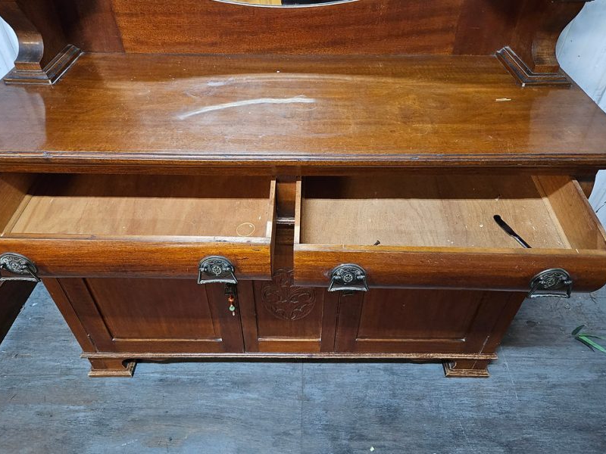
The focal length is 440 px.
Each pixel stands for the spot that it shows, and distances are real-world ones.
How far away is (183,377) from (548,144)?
1.23 metres

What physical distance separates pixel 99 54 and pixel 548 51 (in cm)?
115

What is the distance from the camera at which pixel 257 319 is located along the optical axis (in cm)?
127

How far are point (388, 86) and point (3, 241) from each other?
0.89 m

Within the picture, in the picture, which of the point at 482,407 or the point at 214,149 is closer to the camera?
the point at 214,149

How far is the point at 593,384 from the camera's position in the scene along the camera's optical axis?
143cm

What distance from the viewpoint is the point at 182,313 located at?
1224mm

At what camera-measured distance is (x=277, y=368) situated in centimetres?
146

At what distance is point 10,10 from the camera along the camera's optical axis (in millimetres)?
990

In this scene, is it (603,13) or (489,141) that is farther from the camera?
(603,13)

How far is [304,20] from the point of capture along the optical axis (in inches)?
44.2

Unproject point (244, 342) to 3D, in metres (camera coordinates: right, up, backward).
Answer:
(-0.18, -0.35, -1.35)

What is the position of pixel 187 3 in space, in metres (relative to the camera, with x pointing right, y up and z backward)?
(-0.29, 0.56, -1.09)

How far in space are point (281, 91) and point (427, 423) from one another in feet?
3.45

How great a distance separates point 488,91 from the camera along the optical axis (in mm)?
1050

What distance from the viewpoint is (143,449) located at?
1.26m

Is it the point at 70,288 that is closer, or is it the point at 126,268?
the point at 126,268

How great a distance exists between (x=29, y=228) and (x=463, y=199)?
40.9 inches

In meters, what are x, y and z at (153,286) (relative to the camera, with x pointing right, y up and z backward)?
(-0.39, -0.15, -1.13)

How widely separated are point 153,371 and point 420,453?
87 cm

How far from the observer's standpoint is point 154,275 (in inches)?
34.5

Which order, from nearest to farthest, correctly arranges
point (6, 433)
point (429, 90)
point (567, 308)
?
point (429, 90), point (6, 433), point (567, 308)

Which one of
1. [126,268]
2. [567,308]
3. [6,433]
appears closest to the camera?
[126,268]
